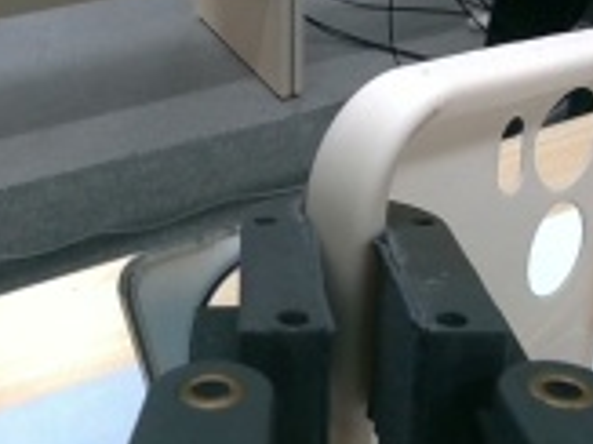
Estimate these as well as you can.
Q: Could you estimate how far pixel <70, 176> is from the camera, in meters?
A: Estimated at 1.643 m.
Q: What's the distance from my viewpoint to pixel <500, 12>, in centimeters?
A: It's roughly 158.0 cm from the lens.
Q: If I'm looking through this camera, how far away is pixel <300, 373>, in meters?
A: Roughly 0.078 m.
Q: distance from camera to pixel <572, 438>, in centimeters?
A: Pixel <572, 438> sits about 6.4 cm away.
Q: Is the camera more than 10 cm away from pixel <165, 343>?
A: yes
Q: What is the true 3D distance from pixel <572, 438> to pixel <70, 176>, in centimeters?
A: Roughly 165.9 cm in a straight line.
